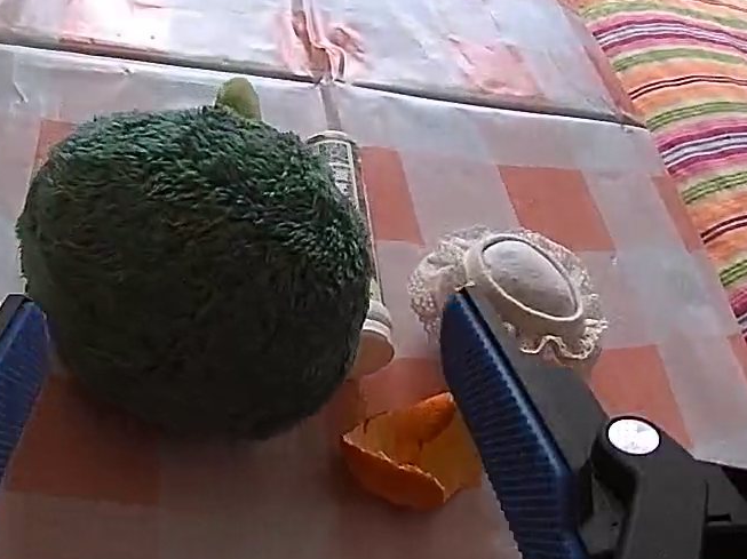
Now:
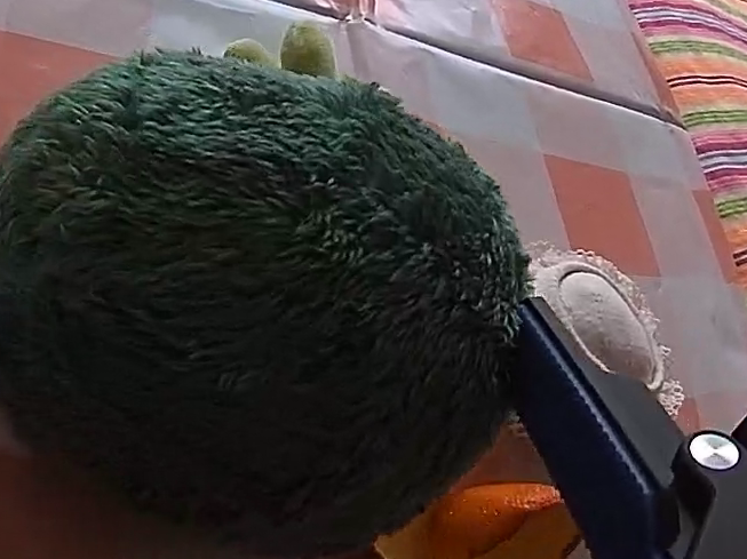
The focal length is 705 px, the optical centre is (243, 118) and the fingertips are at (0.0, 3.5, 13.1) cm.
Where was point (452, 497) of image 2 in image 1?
[400, 408]
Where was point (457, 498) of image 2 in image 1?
[403, 408]
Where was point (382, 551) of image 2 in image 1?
[353, 442]
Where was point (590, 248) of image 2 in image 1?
[536, 230]
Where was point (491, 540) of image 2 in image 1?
[431, 431]
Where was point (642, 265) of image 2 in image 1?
[594, 243]
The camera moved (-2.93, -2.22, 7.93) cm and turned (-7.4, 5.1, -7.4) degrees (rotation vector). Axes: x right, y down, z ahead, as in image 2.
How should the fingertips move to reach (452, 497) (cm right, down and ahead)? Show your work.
Match in image 1: (400, 408)
Lens distortion: too large to triangulate
Depth ≈ 15.3 cm
Right of the camera ≈ 5.3 cm
Down from the camera ≈ 9.5 cm
From the fingertips = (right, down, depth) − fingertips = (5.3, 9.5, 15.3) − (0.0, 3.5, 13.1) = (5.3, 6.0, 2.2) cm
Between the fingers? no
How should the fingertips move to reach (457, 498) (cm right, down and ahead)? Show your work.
Match in image 1: (403, 408)
Lens distortion: too large to triangulate
Depth ≈ 15.1 cm
Right of the camera ≈ 5.3 cm
Down from the camera ≈ 9.5 cm
From the fingertips = (right, down, depth) − fingertips = (5.3, 9.5, 15.1) − (0.0, 3.5, 13.1) = (5.3, 6.0, 2.0) cm
Between the fingers? no
